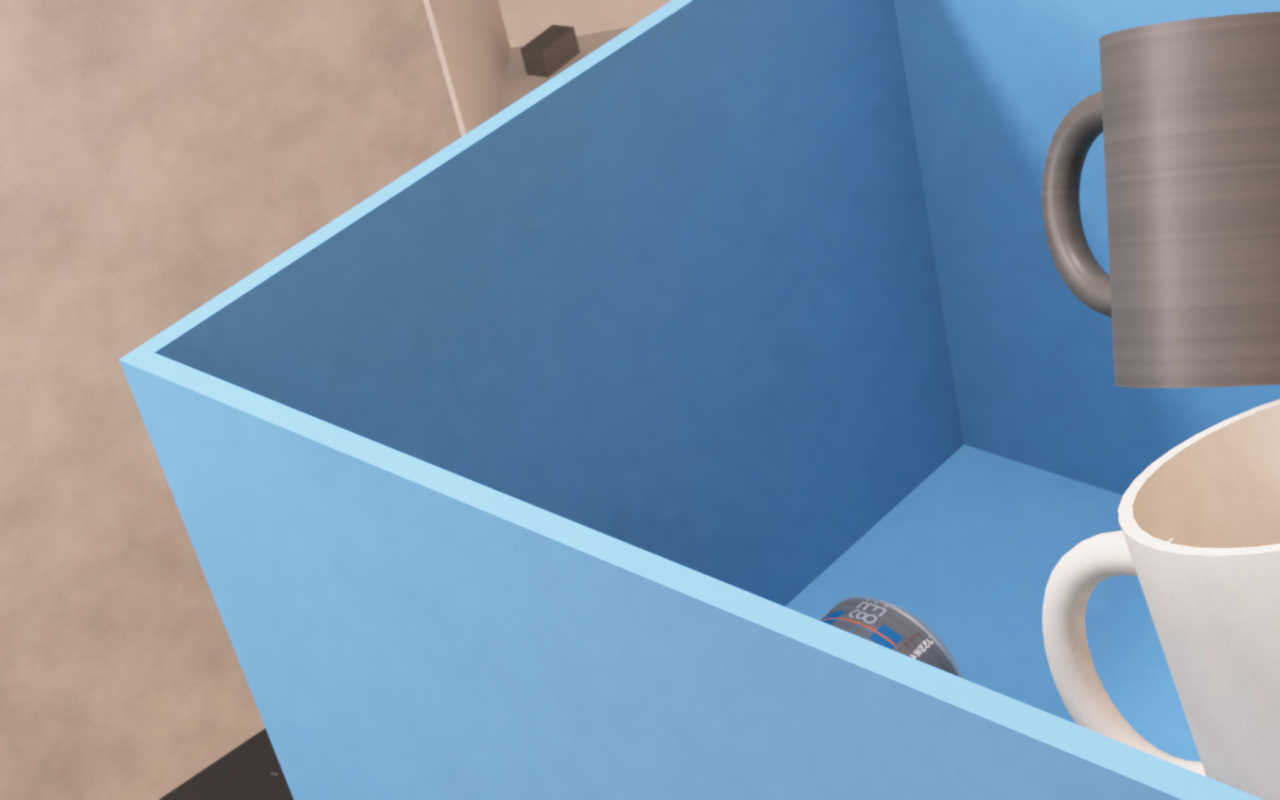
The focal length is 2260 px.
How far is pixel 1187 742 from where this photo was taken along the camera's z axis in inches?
26.49

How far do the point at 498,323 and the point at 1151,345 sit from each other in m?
0.19

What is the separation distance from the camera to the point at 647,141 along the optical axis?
65.7 centimetres

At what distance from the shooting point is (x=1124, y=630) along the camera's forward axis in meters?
0.72

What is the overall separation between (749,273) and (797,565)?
11.3 cm

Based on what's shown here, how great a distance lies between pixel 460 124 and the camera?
2.08 m

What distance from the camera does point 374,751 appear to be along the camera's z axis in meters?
0.57

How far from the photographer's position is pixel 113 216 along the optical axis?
3.478 feet

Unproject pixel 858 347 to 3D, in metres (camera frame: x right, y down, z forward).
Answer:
(0.073, -0.018, 0.758)

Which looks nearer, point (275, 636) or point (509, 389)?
point (275, 636)

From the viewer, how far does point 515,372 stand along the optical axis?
2.105 ft

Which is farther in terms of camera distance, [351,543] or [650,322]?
[650,322]

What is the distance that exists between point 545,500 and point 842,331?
0.14 m

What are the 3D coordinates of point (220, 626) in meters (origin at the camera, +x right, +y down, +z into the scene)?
(-0.218, 0.118, 1.175)

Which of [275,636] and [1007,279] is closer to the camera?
[275,636]

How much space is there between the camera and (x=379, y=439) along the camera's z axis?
24.01 inches

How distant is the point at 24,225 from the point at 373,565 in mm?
576

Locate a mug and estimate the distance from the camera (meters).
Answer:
[1192,599], 0.456 meters
